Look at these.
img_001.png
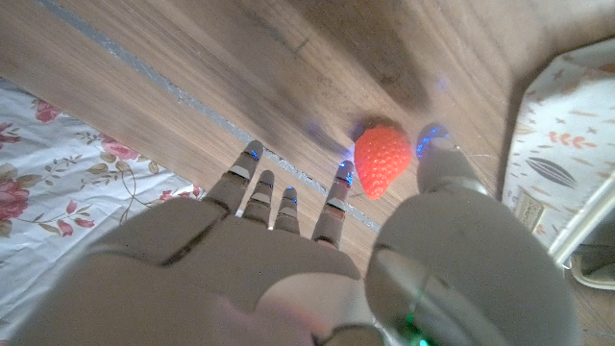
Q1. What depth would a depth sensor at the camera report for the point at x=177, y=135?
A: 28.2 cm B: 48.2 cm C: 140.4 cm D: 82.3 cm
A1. A: 28.2 cm

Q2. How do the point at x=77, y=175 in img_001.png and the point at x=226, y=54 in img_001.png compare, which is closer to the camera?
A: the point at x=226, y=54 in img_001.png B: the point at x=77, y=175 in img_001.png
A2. A: the point at x=226, y=54 in img_001.png

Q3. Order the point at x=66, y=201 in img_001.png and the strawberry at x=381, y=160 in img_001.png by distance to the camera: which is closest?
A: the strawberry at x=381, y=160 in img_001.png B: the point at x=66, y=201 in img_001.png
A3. A: the strawberry at x=381, y=160 in img_001.png

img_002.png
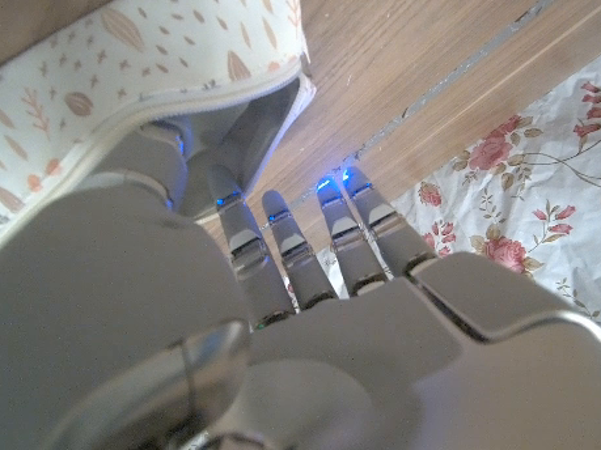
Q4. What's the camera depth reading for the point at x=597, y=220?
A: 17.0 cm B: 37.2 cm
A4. B: 37.2 cm

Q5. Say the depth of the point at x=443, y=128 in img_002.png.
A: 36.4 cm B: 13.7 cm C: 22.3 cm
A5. A: 36.4 cm

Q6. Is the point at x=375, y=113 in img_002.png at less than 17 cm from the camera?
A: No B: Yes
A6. A: No

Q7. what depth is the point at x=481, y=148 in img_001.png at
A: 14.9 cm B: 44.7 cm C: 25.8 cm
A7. A: 14.9 cm

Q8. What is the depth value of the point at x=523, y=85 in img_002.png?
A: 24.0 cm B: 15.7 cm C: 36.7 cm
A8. C: 36.7 cm

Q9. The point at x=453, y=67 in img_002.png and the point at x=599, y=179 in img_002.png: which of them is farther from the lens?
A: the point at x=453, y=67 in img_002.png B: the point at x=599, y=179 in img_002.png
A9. B: the point at x=599, y=179 in img_002.png

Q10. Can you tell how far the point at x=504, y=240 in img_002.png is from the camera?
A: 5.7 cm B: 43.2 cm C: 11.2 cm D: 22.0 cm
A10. B: 43.2 cm

